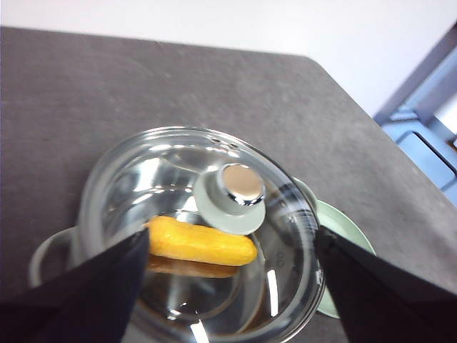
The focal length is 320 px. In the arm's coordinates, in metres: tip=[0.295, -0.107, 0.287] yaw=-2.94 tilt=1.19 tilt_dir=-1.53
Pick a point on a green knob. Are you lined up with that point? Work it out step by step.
Green knob: at (230, 197)
Where the gripper would land, going straight down: below the picture
Gap right in the picture ≈ 0.028 m
Gap up in the picture ≈ 0.097 m
Picture right, in the arm's axes = (cos(yaw), sin(yaw)) = (cos(-2.94), sin(-2.94)) = (-0.980, -0.200)
Picture up, in the arm's axes = (-sin(yaw), cos(yaw)) = (0.200, -0.980)
Move = gap right × picture right + gap up × picture up = 0.028 × (-0.980, -0.200) + 0.097 × (0.200, -0.980) = (-0.008, -0.101) m
Goal = tip + move = (0.295, -0.107) + (-0.008, -0.101) = (0.287, -0.208) m
Length of the move = √((-0.008)² + (-0.101)²) = 0.101 m
Lined up (within 0.02 m)? 0.101 ≥ 0.02, so no
